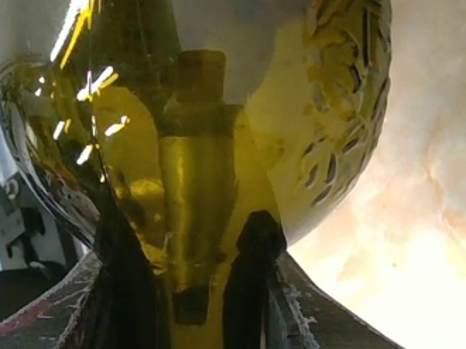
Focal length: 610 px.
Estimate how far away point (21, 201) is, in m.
0.417
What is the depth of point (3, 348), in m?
0.076
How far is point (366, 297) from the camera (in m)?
0.266
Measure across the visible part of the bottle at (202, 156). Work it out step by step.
True size ≈ 6.6 cm
Edges: (16, 156), (369, 156)
Apparent size = 369 - 16 = 353 px
